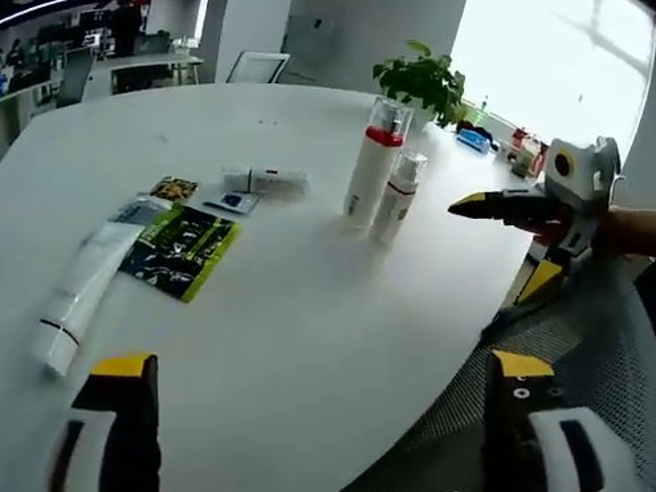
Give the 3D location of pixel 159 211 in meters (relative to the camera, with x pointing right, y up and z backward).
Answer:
(-0.203, 0.039, -0.292)

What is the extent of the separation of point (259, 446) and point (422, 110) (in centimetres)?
107.0

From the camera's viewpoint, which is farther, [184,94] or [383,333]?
[184,94]

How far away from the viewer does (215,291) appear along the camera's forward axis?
0.783 feet

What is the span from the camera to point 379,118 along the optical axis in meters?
0.284

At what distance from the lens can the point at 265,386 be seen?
0.607 ft

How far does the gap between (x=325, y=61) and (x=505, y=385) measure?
3.544 metres

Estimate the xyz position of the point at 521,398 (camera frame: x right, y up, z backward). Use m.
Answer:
(0.066, -0.053, -0.068)

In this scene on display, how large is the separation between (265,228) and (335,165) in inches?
9.58

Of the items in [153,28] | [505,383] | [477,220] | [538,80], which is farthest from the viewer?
[153,28]

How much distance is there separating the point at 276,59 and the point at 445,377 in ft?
4.835

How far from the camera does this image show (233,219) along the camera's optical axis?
322 millimetres

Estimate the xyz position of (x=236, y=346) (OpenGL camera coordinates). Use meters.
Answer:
(-0.072, -0.081, -0.204)

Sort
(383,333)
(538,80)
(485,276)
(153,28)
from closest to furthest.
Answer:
(383,333) < (485,276) < (538,80) < (153,28)

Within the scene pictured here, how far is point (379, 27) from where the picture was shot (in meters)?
2.201

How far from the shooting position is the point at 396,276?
0.310 meters

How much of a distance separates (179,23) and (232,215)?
612.1 centimetres

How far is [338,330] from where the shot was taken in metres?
0.239

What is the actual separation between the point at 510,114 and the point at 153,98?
2.441 m

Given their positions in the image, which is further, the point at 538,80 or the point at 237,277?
the point at 538,80

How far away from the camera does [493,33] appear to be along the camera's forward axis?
1.539 m

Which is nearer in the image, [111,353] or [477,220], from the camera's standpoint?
[111,353]

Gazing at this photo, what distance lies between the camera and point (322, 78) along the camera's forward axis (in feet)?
9.669
